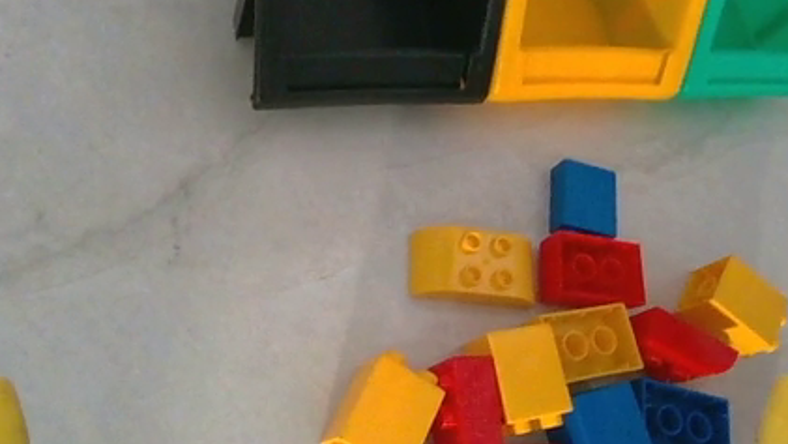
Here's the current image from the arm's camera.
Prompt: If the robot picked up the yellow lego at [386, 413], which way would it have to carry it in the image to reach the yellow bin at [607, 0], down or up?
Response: Up

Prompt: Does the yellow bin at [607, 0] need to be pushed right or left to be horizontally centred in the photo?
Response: Left

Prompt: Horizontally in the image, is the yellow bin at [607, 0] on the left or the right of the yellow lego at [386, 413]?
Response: Right

